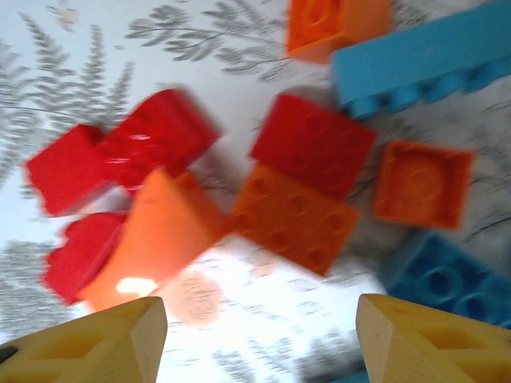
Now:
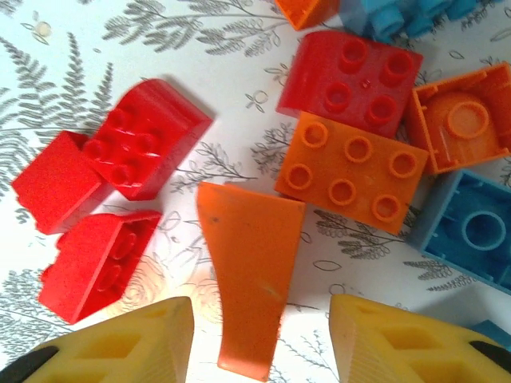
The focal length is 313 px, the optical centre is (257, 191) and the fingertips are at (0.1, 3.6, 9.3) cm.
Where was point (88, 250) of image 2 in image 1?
[92, 243]
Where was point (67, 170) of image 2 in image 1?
[77, 162]
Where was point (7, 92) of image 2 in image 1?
[26, 72]
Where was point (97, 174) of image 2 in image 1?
[105, 171]
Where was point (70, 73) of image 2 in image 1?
[89, 64]
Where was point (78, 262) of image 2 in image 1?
[81, 252]
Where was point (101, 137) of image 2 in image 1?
[113, 139]
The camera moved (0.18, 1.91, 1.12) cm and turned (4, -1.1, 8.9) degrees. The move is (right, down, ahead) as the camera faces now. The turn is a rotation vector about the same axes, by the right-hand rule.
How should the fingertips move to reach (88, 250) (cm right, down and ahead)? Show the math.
Same point in image 1: (92, 243)
Lens distortion: small
Corrected for the turn = (92, 243) rotated by (-4, 1.1, -8.9) degrees = (109, 290)
Parallax in y = 290 - 250 = 40 px
Pixels from centre = 290 - 191 = 99 px
Depth = (focal length · move down - pixels from centre · move ahead) / parallax = (313 · 1.91 - 99 · 1.12) / 40 = (597.83 - 110.88) / 40 = 486.95 / 40 = 12.2 cm
Right of the camera = (x - centre x) · depth / focal length = (88 - 257) · 12.2 / 313 = -6.6 cm
Down from the camera = (y - centre y) · depth / focal length = (250 - 191) · 12.2 / 313 = 2.3 cm
From the fingertips = (right, down, depth) - fingertips = (-6.6, 2.3, 12.2) - (0.1, 3.6, 9.3) = (-6.7, -1.3, 2.9) cm
Between the fingers? no
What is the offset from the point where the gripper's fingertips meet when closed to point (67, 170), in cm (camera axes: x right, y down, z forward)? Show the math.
Same point in image 1: (77, 162)
Lens distortion: small
Corrected for the turn = (77, 162) rotated by (-4, 1.1, -8.9) degrees = (84, 211)
Parallax in y = 211 - 170 = 41 px
Pixels from centre = 211 - 191 = 20 px
Depth = (focal length · move down - pixels from centre · move ahead) / parallax = (313 · 1.91 - 20 · 1.12) / 41 = (597.83 - 22.4) / 41 = 575.43 / 41 = 14.0 cm
Right of the camera = (x - centre x) · depth / focal length = (67 - 257) · 14.0 / 313 = -8.5 cm
Down from the camera = (y - centre y) · depth / focal length = (170 - 191) · 14.0 / 313 = -0.9 cm
From the fingertips = (right, down, depth) - fingertips = (-8.5, -0.9, 14.0) - (0.1, 3.6, 9.3) = (-8.6, -4.5, 4.7) cm
Between the fingers? no
